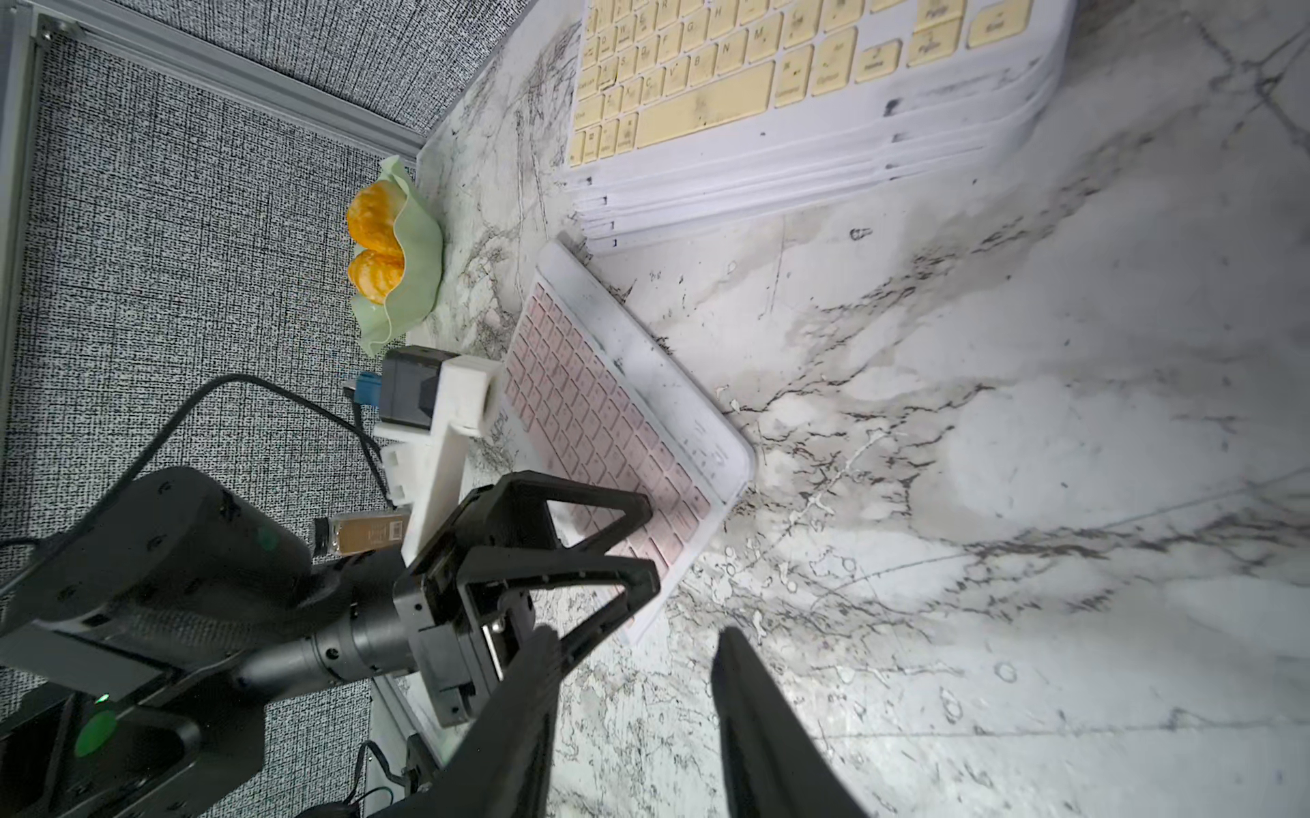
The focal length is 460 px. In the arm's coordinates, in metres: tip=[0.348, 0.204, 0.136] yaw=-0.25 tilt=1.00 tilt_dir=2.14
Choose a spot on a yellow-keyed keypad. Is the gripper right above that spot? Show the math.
Yellow-keyed keypad: pixel (707, 76)
Where the gripper would land: (883, 572)
Gap right in the image ≈ -0.044 m
Gap up in the image ≈ 0.202 m
Image right, in the arm's axes = (cos(yaw), sin(yaw)) = (cos(-0.25), sin(-0.25)) = (0.969, -0.247)
Image up, in the arm's axes = (-sin(yaw), cos(yaw)) = (0.247, 0.969)
Move = gap right × image right + gap up × image up = -0.044 × (0.969, -0.247) + 0.202 × (0.247, 0.969) = (0.007, 0.207) m
Goal = tip + move = (0.348, 0.204) + (0.007, 0.207) = (0.355, 0.411) m
Length of the move = √(0.007² + 0.207²) = 0.207 m
Lined up (within 0.02 m)? 0.207 ≥ 0.02, so no
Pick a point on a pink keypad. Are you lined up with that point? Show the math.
Pink keypad: pixel (608, 417)
Where the gripper would land: (883, 572)
Gap right in the image ≈ -0.172 m
Gap up in the image ≈ 0.070 m
Image right, in the arm's axes = (cos(yaw), sin(yaw)) = (cos(-0.25), sin(-0.25)) = (0.969, -0.247)
Image up, in the arm's axes = (-sin(yaw), cos(yaw)) = (0.247, 0.969)
Move = gap right × image right + gap up × image up = -0.172 × (0.969, -0.247) + 0.070 × (0.247, 0.969) = (-0.149, 0.110) m
Goal = tip + move = (0.348, 0.204) + (-0.149, 0.110) = (0.199, 0.314) m
Length of the move = √((-0.149)² + 0.110²) = 0.185 m
Lined up (within 0.02 m)? 0.185 ≥ 0.02, so no
